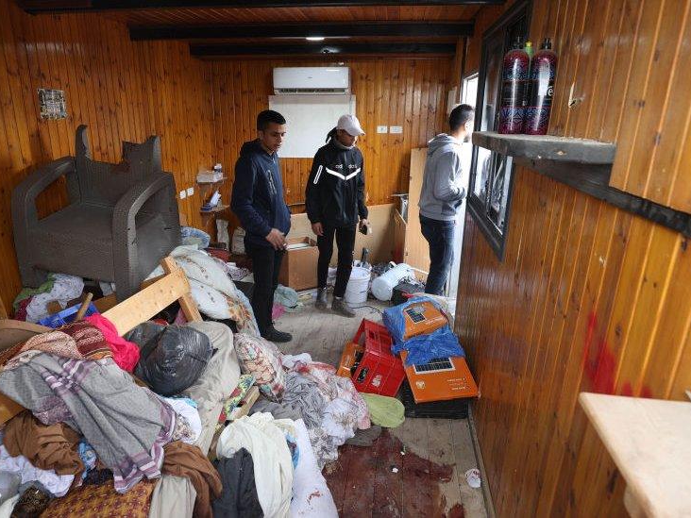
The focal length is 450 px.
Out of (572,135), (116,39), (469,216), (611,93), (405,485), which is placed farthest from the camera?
(116,39)

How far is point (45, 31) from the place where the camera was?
286 cm

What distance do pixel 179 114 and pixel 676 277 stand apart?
503 cm

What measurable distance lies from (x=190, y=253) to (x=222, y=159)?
2.99 metres

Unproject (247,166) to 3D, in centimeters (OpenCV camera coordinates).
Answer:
(-68, -64, 311)

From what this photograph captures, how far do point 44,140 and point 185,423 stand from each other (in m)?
2.18

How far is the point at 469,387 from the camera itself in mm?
2602

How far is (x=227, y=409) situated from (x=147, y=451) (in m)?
0.55

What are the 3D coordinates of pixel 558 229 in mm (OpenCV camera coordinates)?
(667, -92, 1432)

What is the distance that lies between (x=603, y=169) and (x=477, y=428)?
5.90ft

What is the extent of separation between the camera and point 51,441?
1.43m

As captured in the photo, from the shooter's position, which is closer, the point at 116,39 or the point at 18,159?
the point at 18,159

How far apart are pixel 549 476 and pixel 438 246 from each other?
238 cm

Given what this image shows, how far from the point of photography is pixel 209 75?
5.53 m

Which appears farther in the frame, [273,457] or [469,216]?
[469,216]

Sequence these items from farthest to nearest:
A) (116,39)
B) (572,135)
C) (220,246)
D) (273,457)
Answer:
(220,246) → (116,39) → (273,457) → (572,135)

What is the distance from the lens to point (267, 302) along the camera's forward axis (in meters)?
3.42

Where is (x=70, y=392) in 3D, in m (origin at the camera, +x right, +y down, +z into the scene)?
(-0.91, 0.44, 1.47)

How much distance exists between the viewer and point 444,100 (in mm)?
5471

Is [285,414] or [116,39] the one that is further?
[116,39]

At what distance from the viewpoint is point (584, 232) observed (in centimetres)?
124

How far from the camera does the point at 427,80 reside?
543 cm

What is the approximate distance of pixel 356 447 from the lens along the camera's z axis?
247 centimetres
